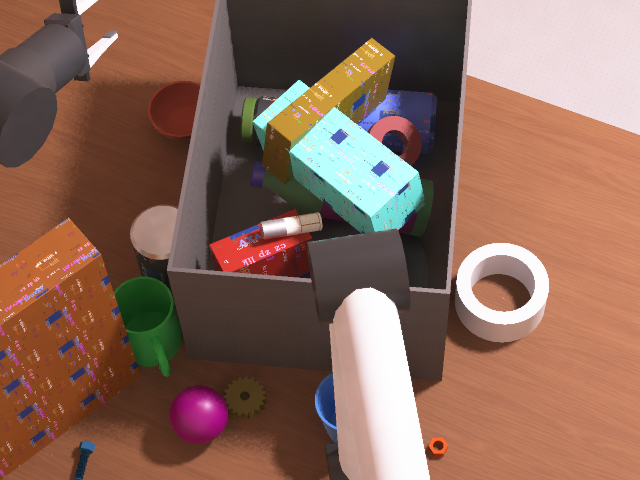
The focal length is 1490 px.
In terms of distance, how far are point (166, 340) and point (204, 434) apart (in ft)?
0.412

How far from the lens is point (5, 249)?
1.857m

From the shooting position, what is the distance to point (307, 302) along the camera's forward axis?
1.612 m

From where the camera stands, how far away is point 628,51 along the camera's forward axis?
2.867m

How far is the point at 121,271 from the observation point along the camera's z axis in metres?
1.836

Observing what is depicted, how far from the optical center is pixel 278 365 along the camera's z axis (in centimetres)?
176.2

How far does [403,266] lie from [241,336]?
0.516 m

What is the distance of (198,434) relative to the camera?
5.497 feet

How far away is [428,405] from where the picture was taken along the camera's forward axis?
1.735 meters

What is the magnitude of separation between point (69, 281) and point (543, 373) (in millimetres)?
582

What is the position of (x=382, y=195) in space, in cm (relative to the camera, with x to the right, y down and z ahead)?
(6.9, -4.9, 164.5)

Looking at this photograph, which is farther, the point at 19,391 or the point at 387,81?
the point at 387,81

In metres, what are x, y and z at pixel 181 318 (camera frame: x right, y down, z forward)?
(-0.156, 0.088, 1.680)

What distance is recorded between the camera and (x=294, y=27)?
1.842 meters

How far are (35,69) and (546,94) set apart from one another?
5.023ft

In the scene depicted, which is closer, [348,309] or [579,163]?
[348,309]

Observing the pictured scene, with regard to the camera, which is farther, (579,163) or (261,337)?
(579,163)
